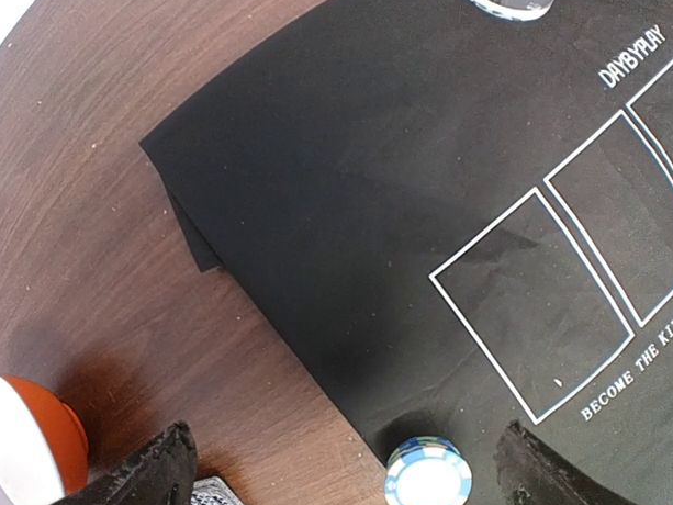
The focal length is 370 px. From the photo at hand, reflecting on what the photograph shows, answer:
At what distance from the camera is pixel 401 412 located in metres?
0.167

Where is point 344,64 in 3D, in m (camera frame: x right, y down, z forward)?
(0.004, -0.100, 0.178)

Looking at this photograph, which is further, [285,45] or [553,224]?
[285,45]

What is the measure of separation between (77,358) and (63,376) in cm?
2.7

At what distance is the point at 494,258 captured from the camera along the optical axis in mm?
163

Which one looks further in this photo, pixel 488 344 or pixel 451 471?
pixel 488 344

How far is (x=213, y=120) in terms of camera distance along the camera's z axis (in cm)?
18.2

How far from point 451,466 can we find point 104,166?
0.882 feet

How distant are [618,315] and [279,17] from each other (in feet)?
0.840

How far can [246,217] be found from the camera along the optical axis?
6.97 inches

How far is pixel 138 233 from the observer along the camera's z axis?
0.204 meters

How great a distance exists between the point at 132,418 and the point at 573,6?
38.2 cm

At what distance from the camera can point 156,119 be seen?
0.206 metres

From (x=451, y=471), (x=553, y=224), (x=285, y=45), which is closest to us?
(x=451, y=471)

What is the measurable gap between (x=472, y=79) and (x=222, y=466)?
25.8 cm

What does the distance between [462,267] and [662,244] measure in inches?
4.71

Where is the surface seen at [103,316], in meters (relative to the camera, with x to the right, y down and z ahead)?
(-0.153, 0.041, 0.208)

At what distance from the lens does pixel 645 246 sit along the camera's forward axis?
14.8 cm

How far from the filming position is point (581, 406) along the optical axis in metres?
0.150

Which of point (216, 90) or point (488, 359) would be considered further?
point (216, 90)

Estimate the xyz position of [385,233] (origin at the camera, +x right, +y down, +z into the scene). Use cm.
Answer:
(2.3, -0.9, 17.1)

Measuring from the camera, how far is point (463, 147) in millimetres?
168

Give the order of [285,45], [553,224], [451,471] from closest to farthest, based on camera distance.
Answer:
[451,471] < [553,224] < [285,45]
